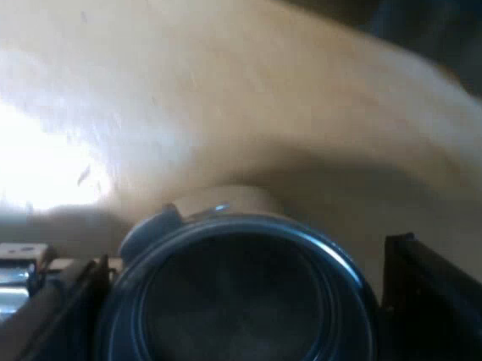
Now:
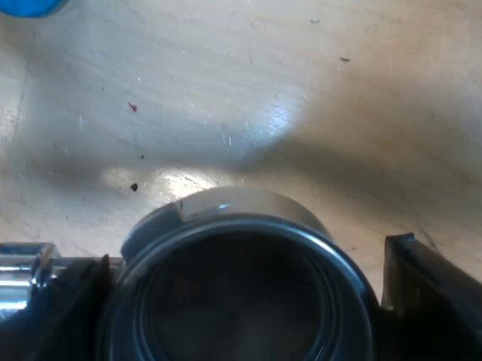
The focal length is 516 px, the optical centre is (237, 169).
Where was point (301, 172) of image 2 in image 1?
out of view
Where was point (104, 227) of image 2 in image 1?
out of view
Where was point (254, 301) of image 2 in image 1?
moved
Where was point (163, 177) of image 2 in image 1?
out of view
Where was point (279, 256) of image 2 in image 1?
moved
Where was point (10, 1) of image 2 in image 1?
out of view
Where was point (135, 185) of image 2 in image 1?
out of view
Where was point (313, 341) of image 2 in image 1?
moved
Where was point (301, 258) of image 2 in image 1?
moved
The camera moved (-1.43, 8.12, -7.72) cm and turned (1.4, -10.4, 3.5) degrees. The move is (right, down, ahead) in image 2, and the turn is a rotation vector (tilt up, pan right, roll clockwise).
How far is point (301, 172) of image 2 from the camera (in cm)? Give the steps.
In image 1: out of view, so can't triangulate
Depth ≈ 23.7 cm
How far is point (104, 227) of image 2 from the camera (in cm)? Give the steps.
In image 1: out of view, so can't triangulate
Depth ≈ 26.0 cm
